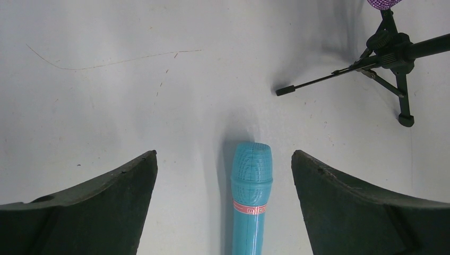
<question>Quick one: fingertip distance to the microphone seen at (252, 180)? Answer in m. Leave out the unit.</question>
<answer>0.089</answer>
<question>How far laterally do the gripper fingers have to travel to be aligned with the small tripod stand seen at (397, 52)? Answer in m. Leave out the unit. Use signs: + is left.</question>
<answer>-0.170</answer>
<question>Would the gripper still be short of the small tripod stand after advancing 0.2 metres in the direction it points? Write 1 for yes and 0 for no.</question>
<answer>0</answer>
